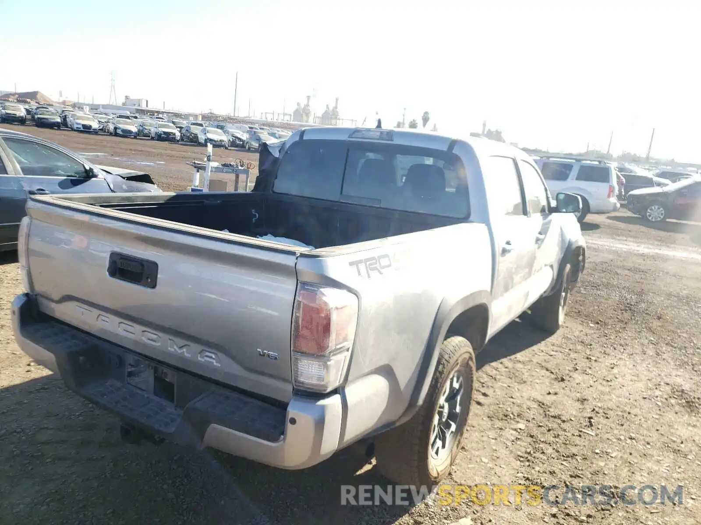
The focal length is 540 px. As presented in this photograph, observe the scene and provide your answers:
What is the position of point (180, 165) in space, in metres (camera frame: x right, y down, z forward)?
(-7.30, -4.17, 23.31)

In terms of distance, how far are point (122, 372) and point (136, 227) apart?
0.79m

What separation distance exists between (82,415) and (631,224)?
716 inches

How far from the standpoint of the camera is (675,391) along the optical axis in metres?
4.92

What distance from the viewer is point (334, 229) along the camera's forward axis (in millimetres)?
4270

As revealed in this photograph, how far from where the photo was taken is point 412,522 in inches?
115

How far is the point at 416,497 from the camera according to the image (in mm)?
3086

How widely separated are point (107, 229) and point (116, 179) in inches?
211

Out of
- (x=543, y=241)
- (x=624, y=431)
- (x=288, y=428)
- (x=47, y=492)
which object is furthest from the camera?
(x=543, y=241)

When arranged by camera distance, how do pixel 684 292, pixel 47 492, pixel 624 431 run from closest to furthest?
pixel 47 492
pixel 624 431
pixel 684 292

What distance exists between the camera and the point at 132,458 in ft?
10.4

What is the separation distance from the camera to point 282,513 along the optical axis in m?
2.85

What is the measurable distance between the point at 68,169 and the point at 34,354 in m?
4.78

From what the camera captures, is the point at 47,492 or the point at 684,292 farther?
the point at 684,292

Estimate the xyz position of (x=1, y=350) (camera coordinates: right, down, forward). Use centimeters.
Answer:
(-279, 70, 434)

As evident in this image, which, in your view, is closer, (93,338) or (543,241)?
(93,338)

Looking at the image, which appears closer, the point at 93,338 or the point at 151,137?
the point at 93,338

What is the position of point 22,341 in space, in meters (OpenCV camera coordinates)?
(-1.80, 0.43, 2.98)

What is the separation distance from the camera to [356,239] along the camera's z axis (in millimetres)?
4164

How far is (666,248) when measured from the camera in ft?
44.1

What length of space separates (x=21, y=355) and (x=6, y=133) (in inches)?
142

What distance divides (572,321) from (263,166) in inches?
170

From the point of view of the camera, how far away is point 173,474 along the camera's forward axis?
308 cm
